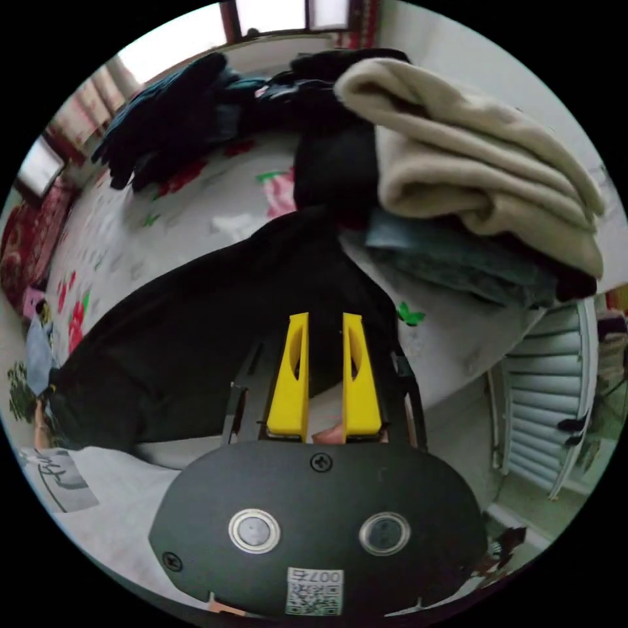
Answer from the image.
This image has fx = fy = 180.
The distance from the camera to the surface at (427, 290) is 23.4 cm.
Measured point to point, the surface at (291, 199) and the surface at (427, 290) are 25.9 cm apart.
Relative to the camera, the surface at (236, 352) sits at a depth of 22.4 cm.
